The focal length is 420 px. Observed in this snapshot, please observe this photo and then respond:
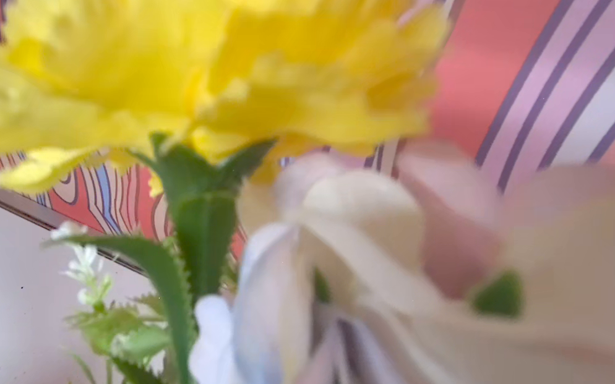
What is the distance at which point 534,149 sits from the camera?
0.28 metres

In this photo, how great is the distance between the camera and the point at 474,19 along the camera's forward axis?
25.1 cm

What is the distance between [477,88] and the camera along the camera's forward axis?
0.27 metres

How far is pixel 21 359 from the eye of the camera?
33.6 cm

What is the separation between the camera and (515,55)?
25.5 centimetres

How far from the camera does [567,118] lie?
26.2 centimetres

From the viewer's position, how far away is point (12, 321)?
363 millimetres
